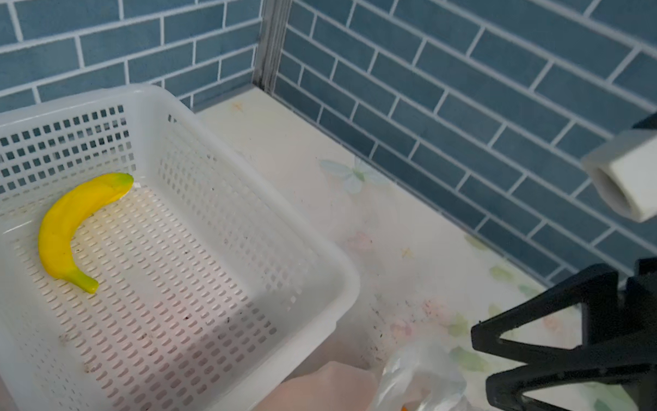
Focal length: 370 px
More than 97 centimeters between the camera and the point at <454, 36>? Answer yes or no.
No.

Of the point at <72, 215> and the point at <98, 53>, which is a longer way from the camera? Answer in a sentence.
Of the point at <72, 215> and the point at <98, 53>, the one with the larger depth is the point at <98, 53>.

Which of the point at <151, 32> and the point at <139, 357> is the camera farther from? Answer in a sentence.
From the camera's viewpoint, the farther of the point at <151, 32> and the point at <139, 357> is the point at <151, 32>.

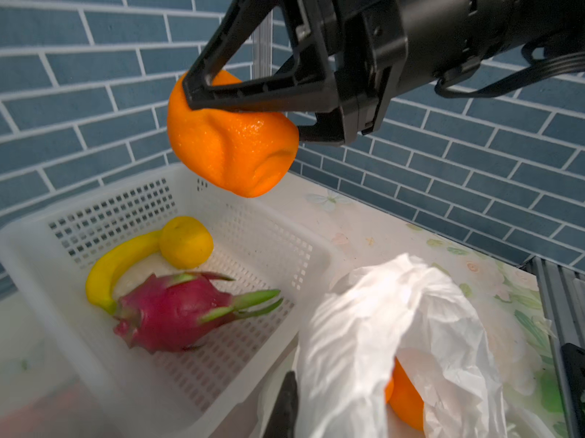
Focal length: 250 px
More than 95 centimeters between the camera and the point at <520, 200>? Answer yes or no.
No.

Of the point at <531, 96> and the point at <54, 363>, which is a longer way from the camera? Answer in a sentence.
Of the point at <531, 96> and the point at <54, 363>, the one with the larger depth is the point at <531, 96>.

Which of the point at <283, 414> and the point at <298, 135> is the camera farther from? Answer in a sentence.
From the camera's viewpoint, the farther of the point at <283, 414> and the point at <298, 135> is the point at <298, 135>.

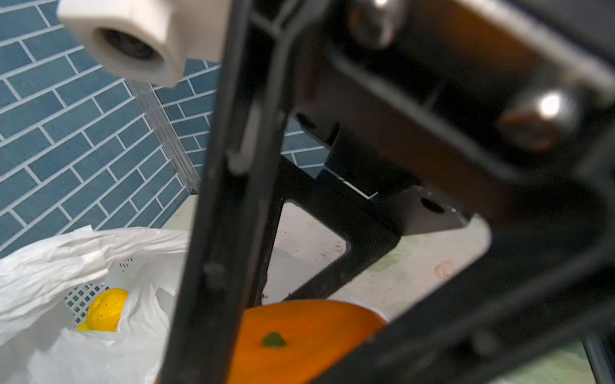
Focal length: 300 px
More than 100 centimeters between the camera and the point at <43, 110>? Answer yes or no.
No.

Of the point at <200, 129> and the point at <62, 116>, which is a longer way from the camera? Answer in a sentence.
Of the point at <200, 129> and the point at <62, 116>, the one with the larger depth is the point at <200, 129>.

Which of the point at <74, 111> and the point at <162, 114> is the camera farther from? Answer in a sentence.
From the camera's viewpoint, the farther of the point at <74, 111> and the point at <162, 114> is the point at <162, 114>.

